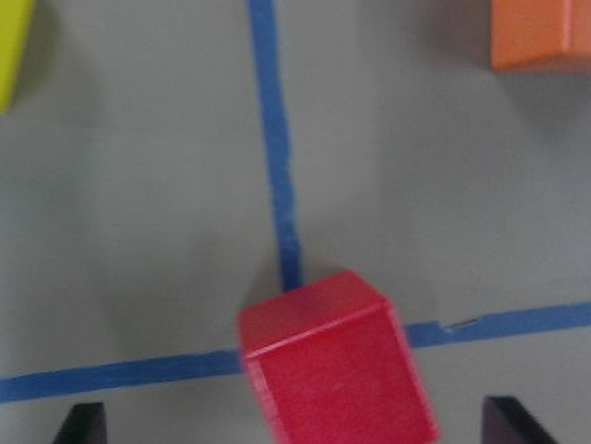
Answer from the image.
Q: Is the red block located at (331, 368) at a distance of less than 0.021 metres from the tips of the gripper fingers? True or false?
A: false
